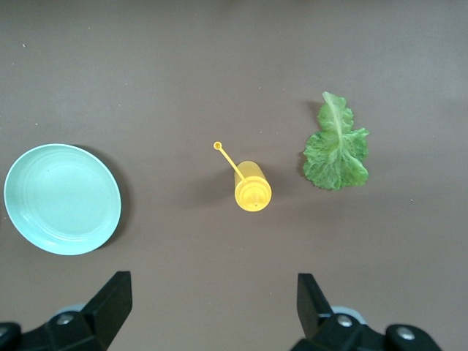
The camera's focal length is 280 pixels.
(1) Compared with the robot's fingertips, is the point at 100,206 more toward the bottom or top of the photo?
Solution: Top.
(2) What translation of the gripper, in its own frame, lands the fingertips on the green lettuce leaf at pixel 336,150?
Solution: Right 0.183 m, up 0.067 m and forward 0.318 m.
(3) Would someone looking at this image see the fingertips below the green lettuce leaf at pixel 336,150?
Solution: Yes.
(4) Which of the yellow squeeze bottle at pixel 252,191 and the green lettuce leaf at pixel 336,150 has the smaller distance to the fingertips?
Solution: The yellow squeeze bottle.
